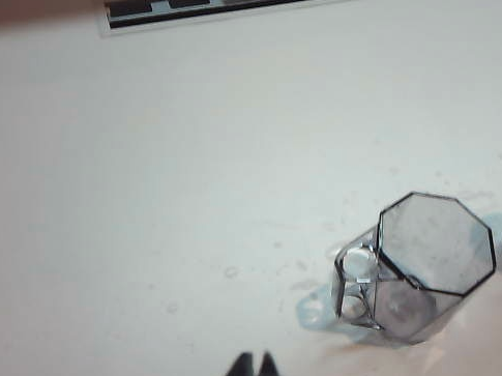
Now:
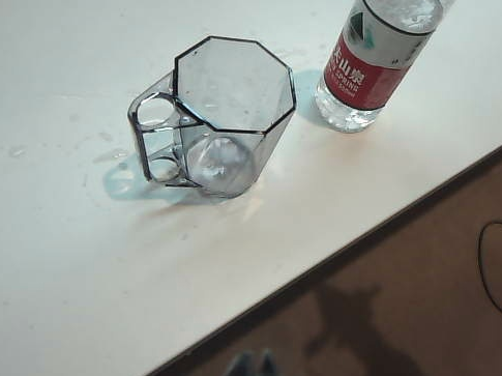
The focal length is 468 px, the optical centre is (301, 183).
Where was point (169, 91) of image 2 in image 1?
[372, 244]
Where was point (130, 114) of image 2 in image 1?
[338, 262]
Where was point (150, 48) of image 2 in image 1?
[345, 185]
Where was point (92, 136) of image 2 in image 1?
[290, 264]
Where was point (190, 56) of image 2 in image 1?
[393, 210]
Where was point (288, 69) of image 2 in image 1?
[488, 231]
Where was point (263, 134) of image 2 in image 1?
[460, 296]
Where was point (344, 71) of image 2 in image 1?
out of view
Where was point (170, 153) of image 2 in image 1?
[358, 292]
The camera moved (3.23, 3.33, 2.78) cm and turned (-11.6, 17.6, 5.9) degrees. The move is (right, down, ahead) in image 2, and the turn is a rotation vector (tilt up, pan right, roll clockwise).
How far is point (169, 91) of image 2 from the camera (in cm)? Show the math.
Match in image 1: (372, 244)
Lens distortion: small
Corrected for the turn = (372, 244) rotated by (11.6, -17.6, -5.9) degrees = (228, 148)
Parallax in x = 228 - 169 = 59 px
Pixels from centre = 228 - 301 = -73 px
Depth = (focal length * move right - pixels from centre * move ahead) / parallax = (468 * 3.23 - (-73) * 2.78) / 59 = (1511.64 - (-202.94)) / 59 = 1714.58 / 59 = 29.1 cm
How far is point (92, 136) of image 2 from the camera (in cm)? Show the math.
Match in image 1: (290, 264)
Lens distortion: small
Corrected for the turn = (290, 264) rotated by (11.6, -17.6, -5.9) degrees = (145, 178)
Parallax in x = 145 - 92 = 53 px
Pixels from centre = 145 - 301 = -156 px
Depth = (focal length * move right - pixels from centre * move ahead) / parallax = (468 * 3.23 - (-156) * 2.78) / 53 = (1511.64 - (-433.68)) / 53 = 1945.32 / 53 = 36.7 cm
